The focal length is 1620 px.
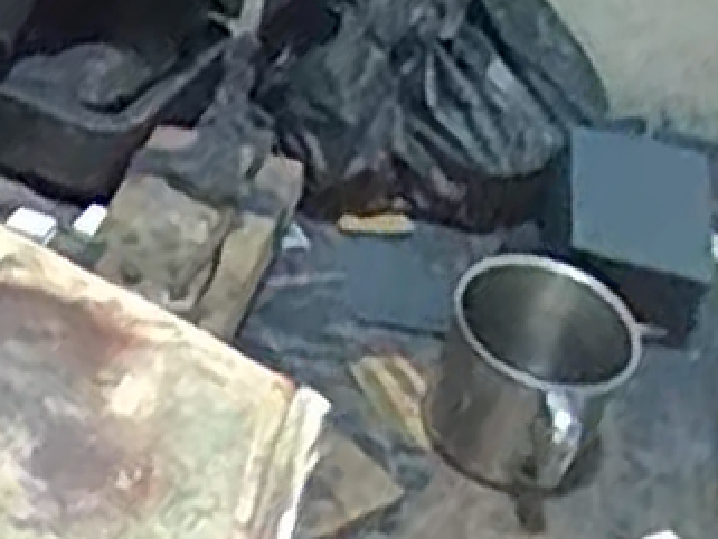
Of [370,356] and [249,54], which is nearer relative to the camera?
[370,356]

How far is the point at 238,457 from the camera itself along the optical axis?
0.621 meters

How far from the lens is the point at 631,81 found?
3.423 ft

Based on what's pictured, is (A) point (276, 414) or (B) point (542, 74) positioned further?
(B) point (542, 74)

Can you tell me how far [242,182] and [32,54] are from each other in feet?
0.382

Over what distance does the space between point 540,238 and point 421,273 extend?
0.204ft

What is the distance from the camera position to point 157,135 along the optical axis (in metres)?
0.787

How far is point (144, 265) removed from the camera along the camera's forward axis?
2.439 feet

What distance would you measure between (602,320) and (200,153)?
8.38 inches

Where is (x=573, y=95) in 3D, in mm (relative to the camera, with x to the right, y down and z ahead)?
(108, -88, 828)

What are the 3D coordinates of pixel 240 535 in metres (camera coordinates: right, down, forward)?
(-0.044, 0.099, 0.601)

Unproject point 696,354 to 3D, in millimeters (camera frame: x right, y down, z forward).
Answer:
(168, 42, 818)

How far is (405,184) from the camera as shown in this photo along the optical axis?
83.1 cm

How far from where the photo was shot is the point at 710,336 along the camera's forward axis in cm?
81.8

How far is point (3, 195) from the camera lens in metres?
0.780

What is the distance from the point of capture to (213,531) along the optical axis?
59.8cm

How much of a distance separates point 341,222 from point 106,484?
281 mm

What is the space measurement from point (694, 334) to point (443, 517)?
0.193 metres

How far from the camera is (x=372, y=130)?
0.815 meters

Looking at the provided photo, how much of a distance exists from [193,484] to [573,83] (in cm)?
32.4

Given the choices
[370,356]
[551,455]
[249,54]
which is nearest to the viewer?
[551,455]

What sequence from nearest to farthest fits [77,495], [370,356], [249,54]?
[77,495] → [370,356] → [249,54]

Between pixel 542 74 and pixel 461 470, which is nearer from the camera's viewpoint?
pixel 461 470
